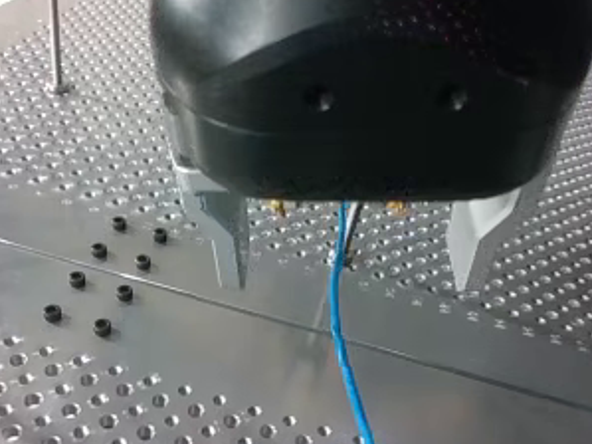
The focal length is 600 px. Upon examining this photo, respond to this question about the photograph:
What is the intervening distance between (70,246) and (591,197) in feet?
1.569

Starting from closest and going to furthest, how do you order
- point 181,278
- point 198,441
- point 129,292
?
1. point 198,441
2. point 129,292
3. point 181,278

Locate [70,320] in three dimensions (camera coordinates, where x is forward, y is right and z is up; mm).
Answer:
(353, -132, -57)

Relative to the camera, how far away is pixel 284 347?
36.7 cm

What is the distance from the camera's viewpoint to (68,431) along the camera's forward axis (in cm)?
29.9

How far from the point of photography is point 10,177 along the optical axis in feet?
1.453

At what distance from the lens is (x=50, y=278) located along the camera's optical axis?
37.5 centimetres

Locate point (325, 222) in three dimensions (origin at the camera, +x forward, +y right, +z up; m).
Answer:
(0.474, 0.023, -0.001)

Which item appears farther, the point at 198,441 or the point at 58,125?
the point at 58,125

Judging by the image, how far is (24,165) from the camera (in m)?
0.457

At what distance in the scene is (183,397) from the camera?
327mm

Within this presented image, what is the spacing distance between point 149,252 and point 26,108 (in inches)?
8.07

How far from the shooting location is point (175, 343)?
354mm

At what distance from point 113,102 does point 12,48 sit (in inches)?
5.10

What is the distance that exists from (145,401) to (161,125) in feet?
0.930

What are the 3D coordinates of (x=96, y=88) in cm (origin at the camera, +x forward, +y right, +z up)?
(56.5, -18.5, 12.4)

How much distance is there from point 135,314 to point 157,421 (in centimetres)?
7.6

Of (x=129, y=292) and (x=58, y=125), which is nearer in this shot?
(x=129, y=292)

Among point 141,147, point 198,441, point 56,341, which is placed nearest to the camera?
point 198,441

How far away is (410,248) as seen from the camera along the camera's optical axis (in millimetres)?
469

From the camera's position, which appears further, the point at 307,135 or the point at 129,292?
the point at 129,292

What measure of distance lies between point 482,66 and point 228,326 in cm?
31.4

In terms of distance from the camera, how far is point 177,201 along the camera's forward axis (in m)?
0.464
